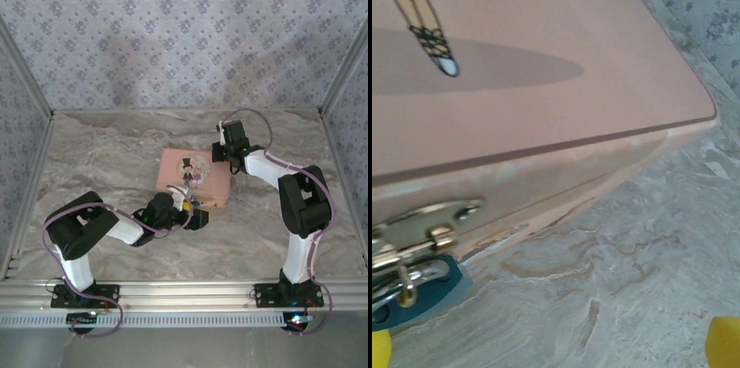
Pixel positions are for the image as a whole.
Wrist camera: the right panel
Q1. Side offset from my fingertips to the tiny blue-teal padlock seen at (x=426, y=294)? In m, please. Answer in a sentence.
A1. The side offset from the fingertips to the tiny blue-teal padlock seen at (x=426, y=294) works out to 0.026 m left.

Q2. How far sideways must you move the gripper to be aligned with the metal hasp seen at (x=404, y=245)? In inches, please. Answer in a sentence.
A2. The arm's lateral step to align the jaws with the metal hasp seen at (x=404, y=245) is 1.0 in left.

